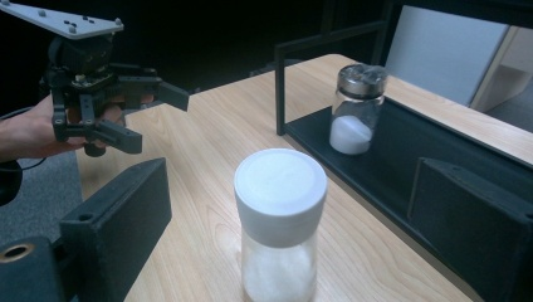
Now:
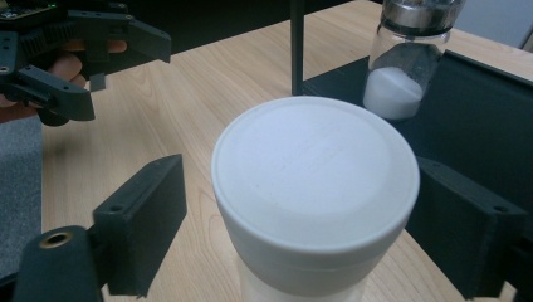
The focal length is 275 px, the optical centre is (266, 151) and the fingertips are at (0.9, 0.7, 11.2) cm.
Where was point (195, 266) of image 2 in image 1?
[206, 259]
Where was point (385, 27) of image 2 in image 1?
[339, 91]
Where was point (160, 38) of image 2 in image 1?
[181, 94]
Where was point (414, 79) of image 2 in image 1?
[366, 125]
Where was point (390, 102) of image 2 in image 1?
[347, 142]
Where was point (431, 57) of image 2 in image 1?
[375, 110]
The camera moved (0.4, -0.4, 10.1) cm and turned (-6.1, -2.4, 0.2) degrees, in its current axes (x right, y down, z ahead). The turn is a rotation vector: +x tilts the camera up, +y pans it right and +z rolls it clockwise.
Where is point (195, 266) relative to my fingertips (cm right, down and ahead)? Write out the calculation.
Same point in image 1: (206, 259)
Lens distortion: small
With the camera's turn undone = (206, 259) rotated by (6.1, 2.4, -0.2) degrees = (220, 226)
Shift in y = 226 - 266 = -40 px
Pixels from centre = 226 - 151 = 75 px
Depth = (focal length * move down - pixels from centre * move ahead) / shift = (275 * (-0.4) - 75 * 10.1) / (-40) = (-110 - 757.5) / (-40) = -867.5 / (-40) = 21.7 cm
Right of the camera = (x - centre x) * depth / focal length = (195 - 266) * 21.7 / 275 = -5.6 cm
Down from the camera = (y - centre y) * depth / focal length = (266 - 151) * 21.7 / 275 = 9.1 cm
From the fingertips = (right, down, depth) - fingertips = (-5.6, 9.1, 21.7) - (0.9, 0.7, 11.2) = (-6.5, 8.4, 10.5) cm
Between the fingers? no
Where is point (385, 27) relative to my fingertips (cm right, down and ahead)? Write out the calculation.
Same point in image 1: (339, 91)
Lens distortion: small
With the camera's turn undone = (339, 91) rotated by (6.1, 2.4, -0.2) degrees = (354, 58)
Shift in x = 354 - 385 = -31 px
Pixels from centre = 354 - 266 = 88 px
Depth = (focal length * move right - pixels from centre * move ahead) / shift = (275 * 0.4 - 88 * 10.1) / (-31) = (110 - 888.8) / (-31) = -778.8 / (-31) = 25.1 cm
Right of the camera ~ 11.0 cm
Down from the camera ~ -11.5 cm
From the fingertips = (right, down, depth) - fingertips = (11.0, -11.5, 25.1) - (0.9, 0.7, 11.2) = (10.1, -12.2, 13.9) cm
Between the fingers? no
